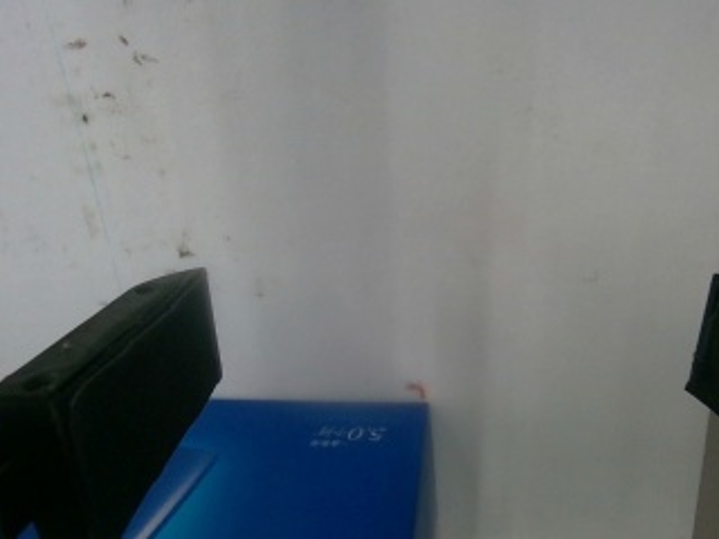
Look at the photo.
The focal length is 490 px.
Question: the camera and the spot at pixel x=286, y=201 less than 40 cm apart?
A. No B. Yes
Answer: B

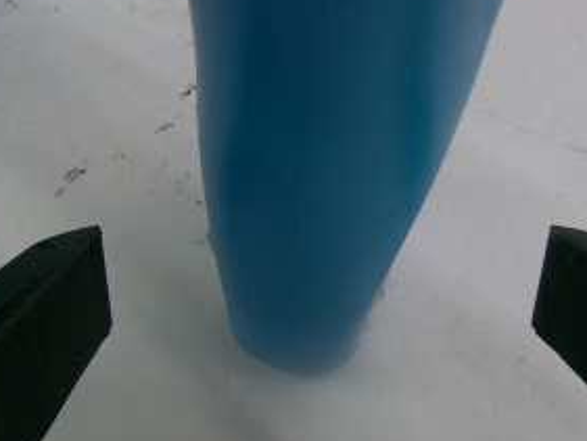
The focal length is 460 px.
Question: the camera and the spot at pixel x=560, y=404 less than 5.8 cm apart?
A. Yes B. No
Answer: B

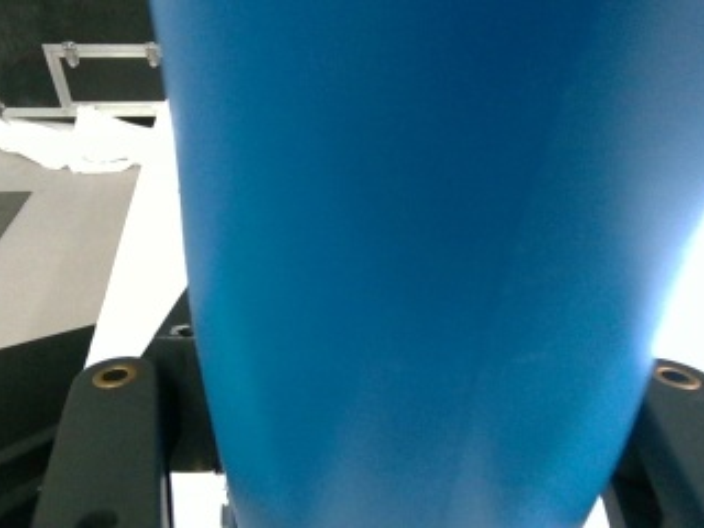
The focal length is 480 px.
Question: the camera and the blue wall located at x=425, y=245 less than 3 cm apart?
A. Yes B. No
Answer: B

